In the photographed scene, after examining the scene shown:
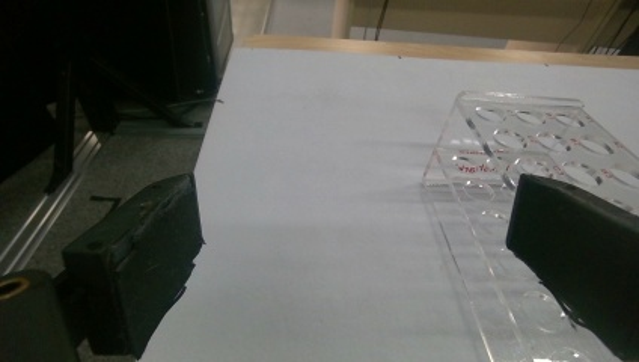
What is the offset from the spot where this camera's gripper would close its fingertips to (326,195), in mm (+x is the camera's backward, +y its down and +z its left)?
(-112, 8, 5)

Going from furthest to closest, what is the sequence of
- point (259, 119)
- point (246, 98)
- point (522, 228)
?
point (246, 98), point (259, 119), point (522, 228)

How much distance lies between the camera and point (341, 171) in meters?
0.243

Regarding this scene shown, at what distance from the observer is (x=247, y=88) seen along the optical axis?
1.040 ft

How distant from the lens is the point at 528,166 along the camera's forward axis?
151mm

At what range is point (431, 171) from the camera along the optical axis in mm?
251

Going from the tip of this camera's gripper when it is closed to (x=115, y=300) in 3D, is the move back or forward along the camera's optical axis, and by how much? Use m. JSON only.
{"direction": "back", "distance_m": 0.053}

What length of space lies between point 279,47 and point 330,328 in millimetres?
383

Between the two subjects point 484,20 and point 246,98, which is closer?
point 246,98

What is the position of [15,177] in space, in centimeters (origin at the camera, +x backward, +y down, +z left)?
(-109.8, -1.3, 102.5)

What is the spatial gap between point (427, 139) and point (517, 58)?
33.5 centimetres

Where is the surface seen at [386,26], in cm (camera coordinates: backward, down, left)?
(-146.2, -69.3, -30.3)

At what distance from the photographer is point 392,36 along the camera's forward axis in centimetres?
193.9

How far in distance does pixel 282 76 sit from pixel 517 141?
241mm

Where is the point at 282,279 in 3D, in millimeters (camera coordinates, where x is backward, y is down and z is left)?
(-176, 53, 20)

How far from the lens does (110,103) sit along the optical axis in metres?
1.282

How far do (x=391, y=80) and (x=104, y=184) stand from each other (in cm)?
112.1

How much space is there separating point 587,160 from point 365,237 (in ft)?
0.393

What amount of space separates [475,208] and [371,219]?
75mm

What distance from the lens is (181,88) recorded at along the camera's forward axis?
136.7 cm

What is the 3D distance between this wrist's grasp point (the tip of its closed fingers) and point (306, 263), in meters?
0.087

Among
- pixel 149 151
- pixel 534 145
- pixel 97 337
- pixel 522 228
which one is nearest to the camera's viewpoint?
pixel 97 337

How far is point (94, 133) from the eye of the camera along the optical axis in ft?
4.276

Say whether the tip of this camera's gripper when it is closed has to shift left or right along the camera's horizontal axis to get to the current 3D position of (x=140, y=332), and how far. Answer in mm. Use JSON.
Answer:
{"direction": "left", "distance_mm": 45}

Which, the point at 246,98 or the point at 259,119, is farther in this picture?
the point at 246,98

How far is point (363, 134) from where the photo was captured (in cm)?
27.9

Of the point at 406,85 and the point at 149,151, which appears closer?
the point at 406,85
